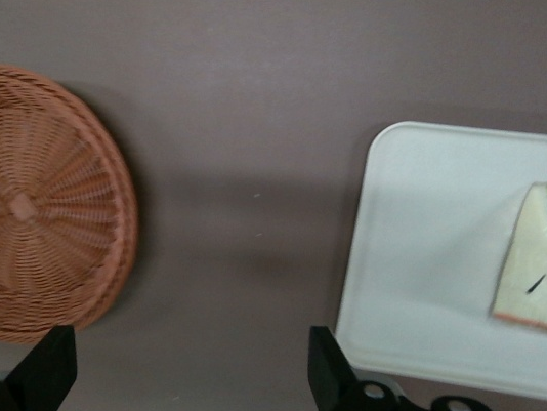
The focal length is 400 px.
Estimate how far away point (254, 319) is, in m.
0.452
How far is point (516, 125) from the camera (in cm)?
37.2
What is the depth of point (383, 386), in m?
0.104
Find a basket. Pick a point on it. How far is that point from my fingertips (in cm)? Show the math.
Where the fingertips would meet: pixel (195, 331), depth ~ 16.3 cm
Basket: pixel (15, 223), depth ~ 45.0 cm
Forward = object depth - fingertip depth = 45.0 - 16.3 = 28.7 cm
Right of the fingertips ~ -22.6 cm
Down from the fingertips ~ -3.0 cm
Straight-line distance = sqrt(forward**2 + right**2 + down**2) = sqrt(28.7**2 + (-22.6)**2 + (-3.0)**2) = 36.7 cm
